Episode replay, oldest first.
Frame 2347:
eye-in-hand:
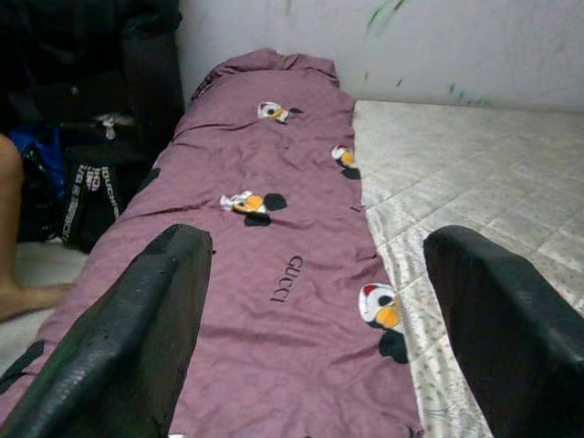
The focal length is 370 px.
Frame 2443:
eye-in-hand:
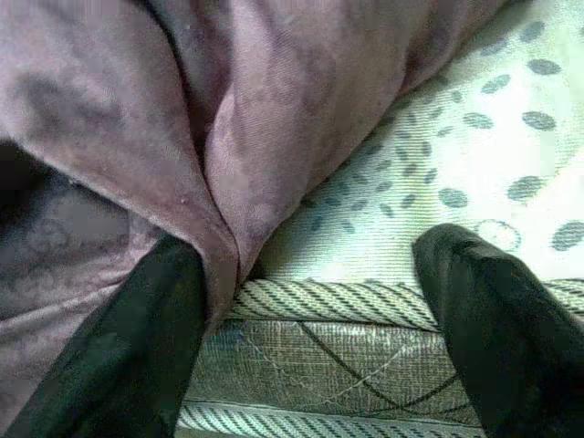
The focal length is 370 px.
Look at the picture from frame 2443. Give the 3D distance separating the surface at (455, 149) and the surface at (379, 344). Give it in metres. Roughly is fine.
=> 0.06
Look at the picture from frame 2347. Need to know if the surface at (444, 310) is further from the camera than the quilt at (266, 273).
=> No
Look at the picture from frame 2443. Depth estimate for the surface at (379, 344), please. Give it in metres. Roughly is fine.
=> 0.09
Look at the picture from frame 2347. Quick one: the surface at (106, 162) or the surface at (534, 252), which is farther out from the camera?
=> surface at (106, 162)
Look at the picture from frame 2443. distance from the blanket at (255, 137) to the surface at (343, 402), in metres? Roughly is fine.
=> 0.08
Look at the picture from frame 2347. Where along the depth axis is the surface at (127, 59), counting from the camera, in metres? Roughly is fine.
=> 0.98
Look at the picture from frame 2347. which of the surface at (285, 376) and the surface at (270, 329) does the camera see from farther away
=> surface at (270, 329)
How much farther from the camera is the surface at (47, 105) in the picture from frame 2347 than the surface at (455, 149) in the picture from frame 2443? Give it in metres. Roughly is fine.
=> 0.95
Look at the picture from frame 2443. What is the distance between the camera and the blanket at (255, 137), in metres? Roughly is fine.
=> 0.08
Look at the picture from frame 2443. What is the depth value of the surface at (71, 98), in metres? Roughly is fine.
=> 0.07
